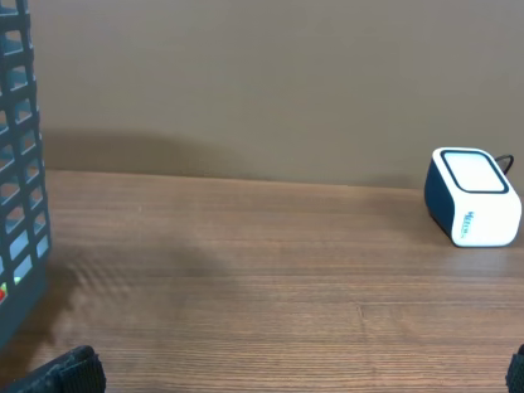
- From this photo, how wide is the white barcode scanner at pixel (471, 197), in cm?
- About 11.3 cm
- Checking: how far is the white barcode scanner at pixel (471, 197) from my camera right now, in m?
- About 0.480 m
